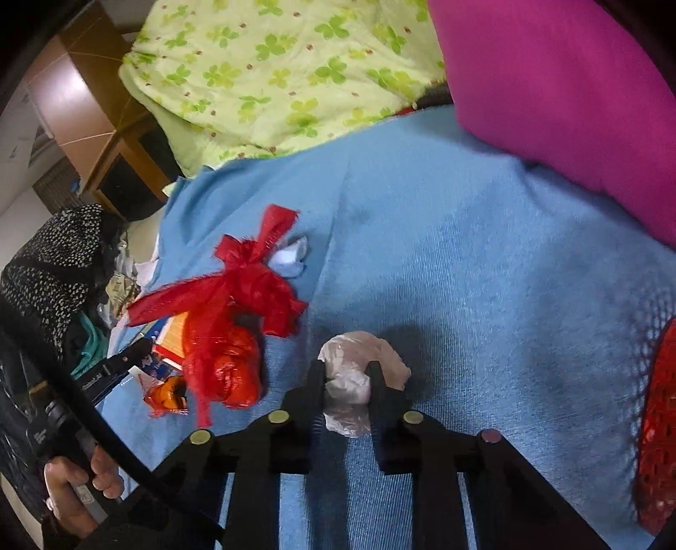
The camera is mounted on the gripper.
1. Which is the more distant of the crumpled whitish plastic wad located at <359, 372> and the spot at <415, 93>? Answer in a sentence.
Between the crumpled whitish plastic wad located at <359, 372> and the spot at <415, 93>, the greater distance from the camera belongs to the spot at <415, 93>.
2. the spot at <388, 106> further than 100 centimeters from cam
Yes or no?
No.
3. Is the distance from the camera to the spot at <418, 247> smaller than the distance from the camera to the spot at <149, 192>? Yes or no?
Yes.
